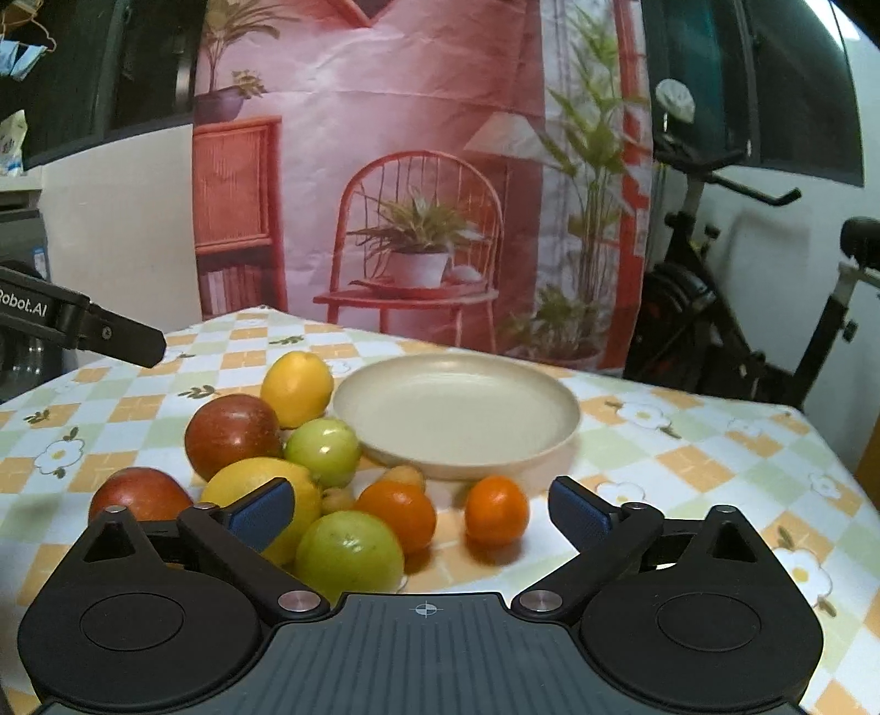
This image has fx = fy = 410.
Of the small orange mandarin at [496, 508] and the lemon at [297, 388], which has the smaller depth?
the small orange mandarin
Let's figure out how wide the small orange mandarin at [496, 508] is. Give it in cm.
3.4 cm, roughly.
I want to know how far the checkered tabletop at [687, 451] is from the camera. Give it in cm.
Roughly 28.9 cm.
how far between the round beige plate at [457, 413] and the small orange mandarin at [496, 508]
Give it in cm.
Close to 14.9 cm.
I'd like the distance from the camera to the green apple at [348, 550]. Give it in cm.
Roughly 15.4 cm.
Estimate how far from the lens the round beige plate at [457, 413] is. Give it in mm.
It's about 342 mm away.
